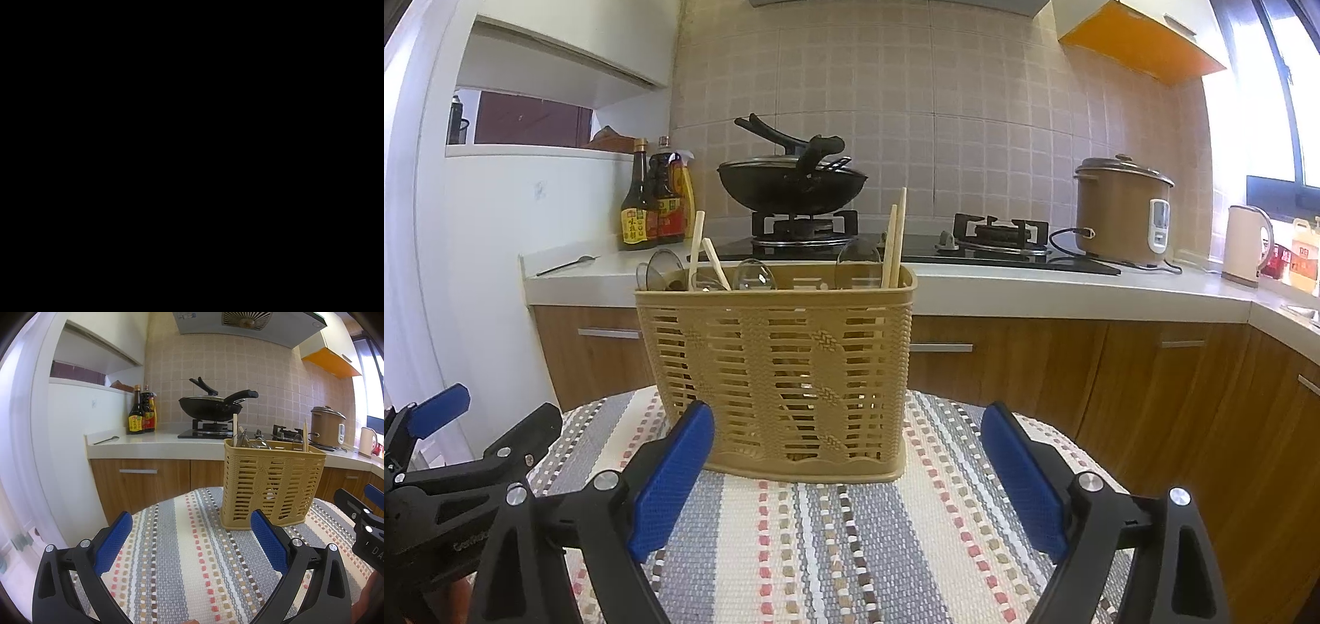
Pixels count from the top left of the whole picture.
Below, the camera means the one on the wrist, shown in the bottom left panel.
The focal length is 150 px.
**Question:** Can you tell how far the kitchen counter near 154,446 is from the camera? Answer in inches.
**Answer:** Depth: 16.9 inches.

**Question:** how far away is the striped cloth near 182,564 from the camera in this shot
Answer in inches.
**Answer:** Estimated at 7.0 inches.

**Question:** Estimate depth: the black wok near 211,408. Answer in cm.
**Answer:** That's 56.5 centimetres.

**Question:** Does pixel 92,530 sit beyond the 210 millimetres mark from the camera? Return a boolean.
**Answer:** True

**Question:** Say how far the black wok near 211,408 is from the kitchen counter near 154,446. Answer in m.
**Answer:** Estimated: 0.300 metres.

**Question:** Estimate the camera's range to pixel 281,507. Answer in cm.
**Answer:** Its depth is about 21.2 centimetres.

